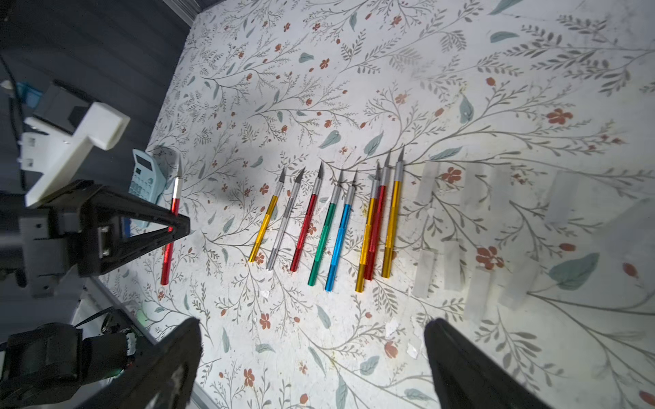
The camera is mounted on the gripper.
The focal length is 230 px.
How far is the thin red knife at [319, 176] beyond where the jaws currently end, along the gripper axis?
About 21.7 cm
